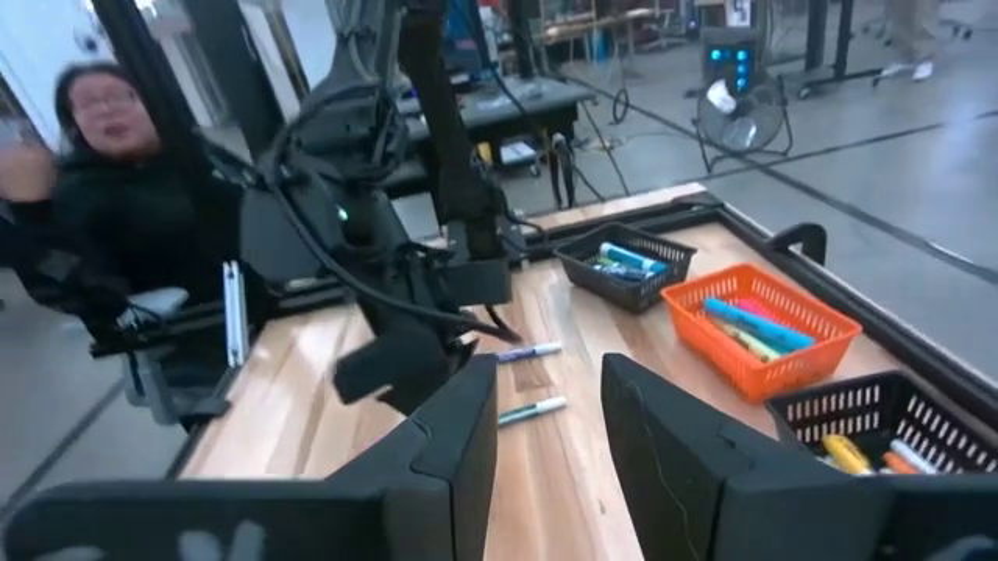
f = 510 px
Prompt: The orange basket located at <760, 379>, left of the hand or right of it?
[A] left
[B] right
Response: B

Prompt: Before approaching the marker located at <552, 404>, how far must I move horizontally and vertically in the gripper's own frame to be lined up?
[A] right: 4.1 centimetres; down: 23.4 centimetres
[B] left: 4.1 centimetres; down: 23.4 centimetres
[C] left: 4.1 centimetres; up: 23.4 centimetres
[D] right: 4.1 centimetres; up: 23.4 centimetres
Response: A

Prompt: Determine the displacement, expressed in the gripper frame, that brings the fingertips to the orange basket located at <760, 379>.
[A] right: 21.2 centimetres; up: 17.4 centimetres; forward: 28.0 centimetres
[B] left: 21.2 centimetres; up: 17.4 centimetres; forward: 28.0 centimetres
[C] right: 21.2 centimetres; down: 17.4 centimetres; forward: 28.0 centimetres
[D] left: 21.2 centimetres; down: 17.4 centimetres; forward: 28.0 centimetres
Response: C

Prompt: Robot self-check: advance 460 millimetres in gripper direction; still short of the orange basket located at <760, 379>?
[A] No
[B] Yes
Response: A

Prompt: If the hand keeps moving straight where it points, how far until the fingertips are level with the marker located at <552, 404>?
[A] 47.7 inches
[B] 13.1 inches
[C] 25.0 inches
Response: B

